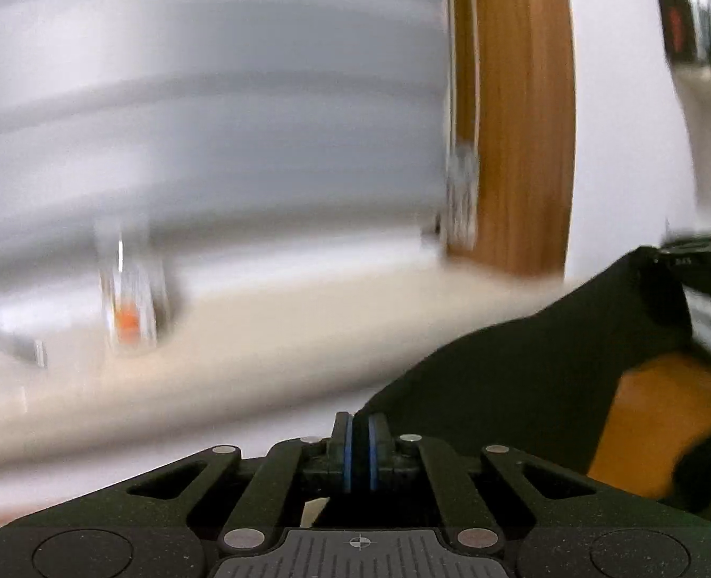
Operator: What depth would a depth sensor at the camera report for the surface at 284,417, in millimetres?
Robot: 294 mm
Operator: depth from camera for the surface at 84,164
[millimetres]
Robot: 237 mm
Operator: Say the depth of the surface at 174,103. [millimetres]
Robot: 257 mm
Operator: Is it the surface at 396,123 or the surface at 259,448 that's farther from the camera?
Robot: the surface at 396,123
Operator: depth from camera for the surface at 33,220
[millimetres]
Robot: 225 mm
